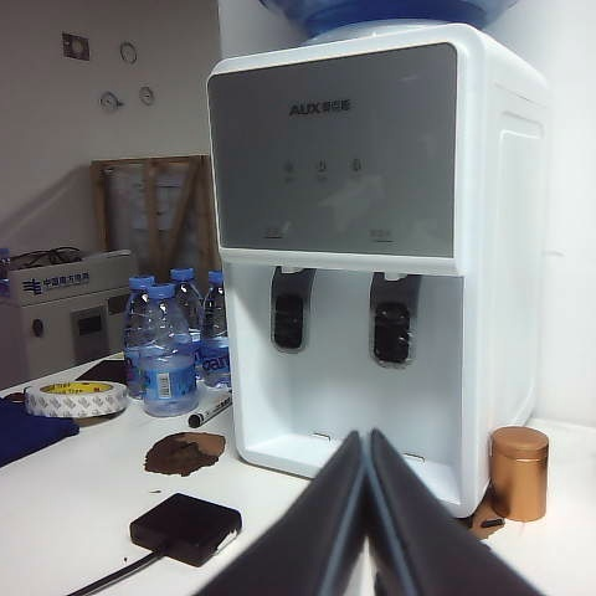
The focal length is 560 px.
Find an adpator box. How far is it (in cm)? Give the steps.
Pixel: (188, 528)
Endpoints: (142, 516), (229, 542)
Apparent span = √((229 - 142)² + (542 - 516)²) = 91 px
Actual span ≈ 7.4 cm
Distance from the camera = focal length · actual span / apparent span = 560 · 7.4 / 91 = 45.5 cm
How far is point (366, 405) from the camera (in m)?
0.545
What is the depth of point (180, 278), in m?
0.811
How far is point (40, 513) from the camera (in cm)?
49.2
